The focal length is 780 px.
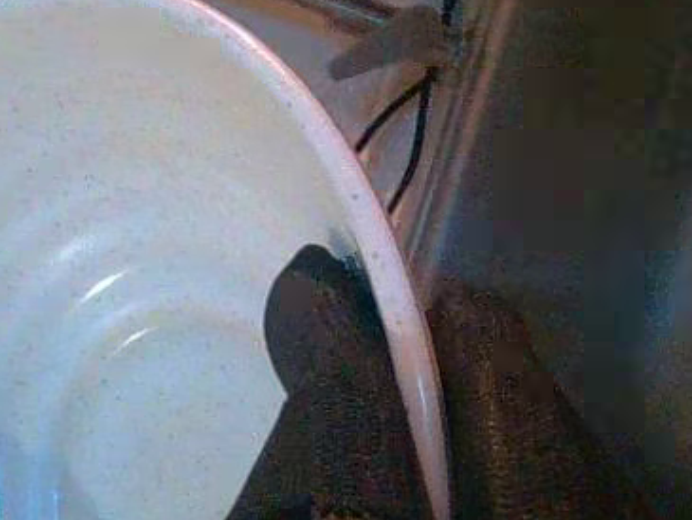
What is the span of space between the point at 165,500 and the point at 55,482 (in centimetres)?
3.1

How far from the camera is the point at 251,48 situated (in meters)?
0.09

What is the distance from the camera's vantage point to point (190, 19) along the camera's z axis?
9.9 centimetres

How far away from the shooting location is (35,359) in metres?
0.17

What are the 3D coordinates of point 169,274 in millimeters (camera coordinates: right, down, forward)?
(-35, 3, 152)

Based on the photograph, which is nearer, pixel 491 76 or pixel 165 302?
pixel 165 302

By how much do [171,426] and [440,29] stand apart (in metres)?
0.38

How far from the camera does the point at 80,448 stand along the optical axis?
0.527 feet

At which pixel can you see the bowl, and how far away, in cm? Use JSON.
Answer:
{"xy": [57, 416], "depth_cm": 16.4}

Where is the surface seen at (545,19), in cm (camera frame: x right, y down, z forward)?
(11.8, -14.1, 45.8)

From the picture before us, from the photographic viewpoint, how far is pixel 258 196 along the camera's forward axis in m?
0.13

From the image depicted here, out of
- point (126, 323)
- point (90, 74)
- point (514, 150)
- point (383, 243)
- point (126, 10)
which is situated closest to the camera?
point (383, 243)

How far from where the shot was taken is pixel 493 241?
0.46 m

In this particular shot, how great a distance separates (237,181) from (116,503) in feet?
0.24

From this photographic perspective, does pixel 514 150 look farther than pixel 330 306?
Yes

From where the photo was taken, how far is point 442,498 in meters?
0.07

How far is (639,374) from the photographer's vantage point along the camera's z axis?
436mm
